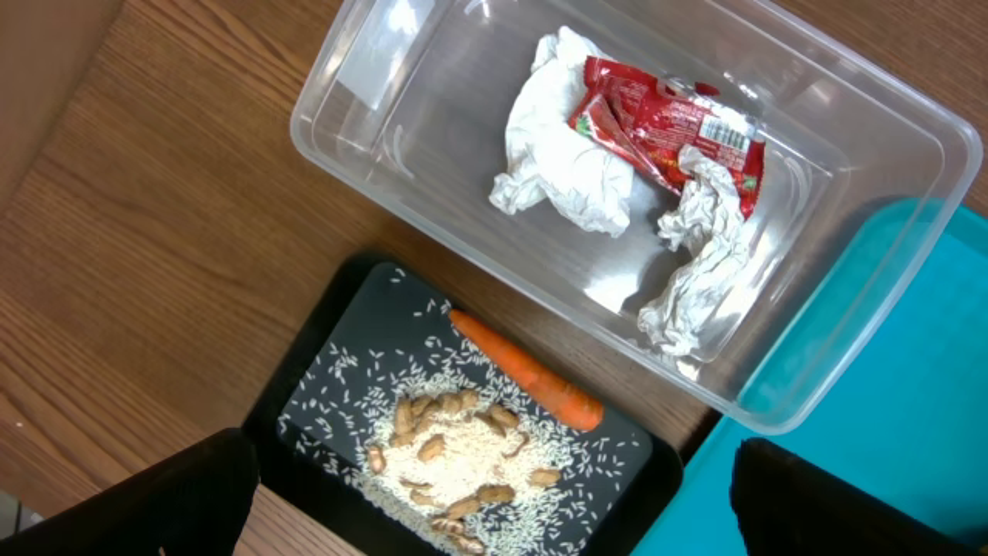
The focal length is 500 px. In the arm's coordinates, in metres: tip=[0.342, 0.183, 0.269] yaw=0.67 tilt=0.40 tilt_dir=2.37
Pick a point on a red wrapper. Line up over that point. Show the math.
Red wrapper: pixel (642, 115)
Where the gripper would land: (513, 305)
Gap right in the picture ≈ 0.080 m
Gap up in the picture ≈ 0.125 m
Picture right, in the arm's axes = (cos(yaw), sin(yaw)) = (cos(0.67), sin(0.67)) = (0.784, 0.621)
Picture up, in the arm's axes = (-sin(yaw), cos(yaw)) = (-0.621, 0.784)
Move = gap right × picture right + gap up × picture up = 0.080 × (0.784, 0.621) + 0.125 × (-0.621, 0.784) = (-0.015, 0.148) m
Goal = tip + move = (0.342, 0.183) + (-0.015, 0.148) = (0.327, 0.331) m
Length of the move = √((-0.015)² + 0.148²) = 0.149 m
Lined up before moving (within 0.02 m)? 0.149 ≥ 0.02, so no
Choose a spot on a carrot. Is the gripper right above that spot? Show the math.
Carrot: pixel (567, 402)
Where the gripper would land: (513, 305)
Gap right in the picture ≈ 0.038 m
Gap up in the picture ≈ -0.063 m
Picture right, in the arm's axes = (cos(yaw), sin(yaw)) = (cos(0.67), sin(0.67)) = (0.784, 0.621)
Picture up, in the arm's axes = (-sin(yaw), cos(yaw)) = (-0.621, 0.784)
Move = gap right × picture right + gap up × picture up = 0.038 × (0.784, 0.621) + (-0.063) × (-0.621, 0.784) = (0.069, -0.026) m
Goal = tip + move = (0.342, 0.183) + (0.069, -0.026) = (0.411, 0.157) m
Length of the move = √(0.069² + (-0.026)²) = 0.074 m
Lined up (within 0.02 m)? 0.074 ≥ 0.02, so no
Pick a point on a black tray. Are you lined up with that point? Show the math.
Black tray: pixel (306, 456)
Where the gripper would land: (513, 305)
Gap right in the picture ≈ -0.158 m
Gap up in the picture ≈ -0.120 m
Picture right, in the arm's axes = (cos(yaw), sin(yaw)) = (cos(0.67), sin(0.67)) = (0.784, 0.621)
Picture up, in the arm's axes = (-sin(yaw), cos(yaw)) = (-0.621, 0.784)
Move = gap right × picture right + gap up × picture up = -0.158 × (0.784, 0.621) + (-0.120) × (-0.621, 0.784) = (-0.049, -0.192) m
Goal = tip + move = (0.342, 0.183) + (-0.049, -0.192) = (0.293, -0.009) m
Length of the move = √((-0.049)² + (-0.192)²) = 0.198 m
Lined up (within 0.02 m)? 0.198 ≥ 0.02, so no
